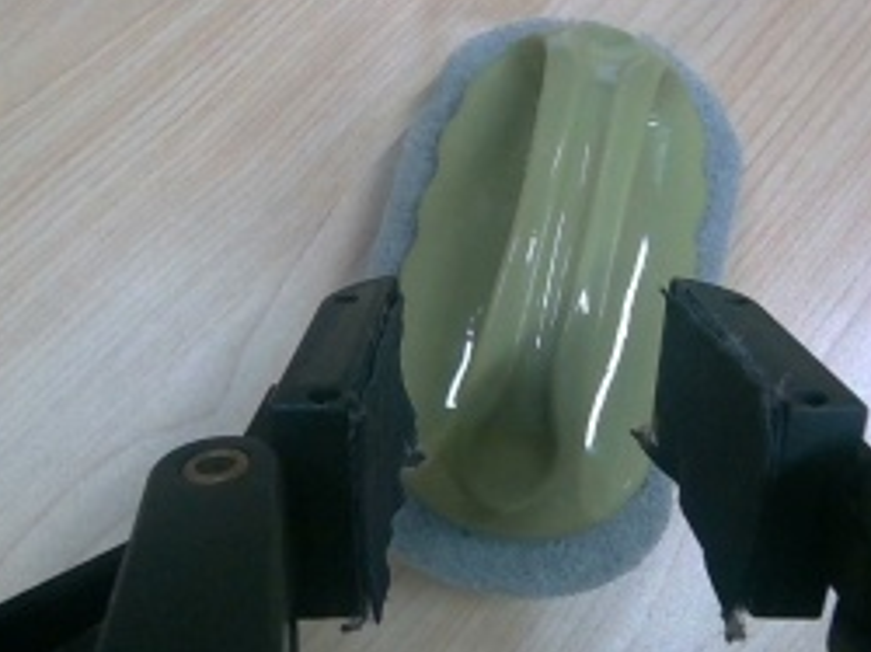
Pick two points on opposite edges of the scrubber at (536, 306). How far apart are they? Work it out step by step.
Physical span ≈ 12.3 cm
Opposite edges: (477, 586), (597, 27)
Apparent span = √((597 - 477)² + (586 - 27)²) = 572 px
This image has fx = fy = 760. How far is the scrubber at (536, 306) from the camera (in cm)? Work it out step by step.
Distance from the camera = focal length × physical span / apparent span = 760 × 12.3 / 572 = 16.3 cm
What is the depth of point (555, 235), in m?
0.151
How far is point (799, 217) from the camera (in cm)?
19.8
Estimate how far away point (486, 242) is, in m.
0.154
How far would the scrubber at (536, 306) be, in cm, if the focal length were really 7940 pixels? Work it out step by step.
Distance from the camera = focal length × physical span / apparent span = 7940 × 12.3 / 572 = 170.7 cm
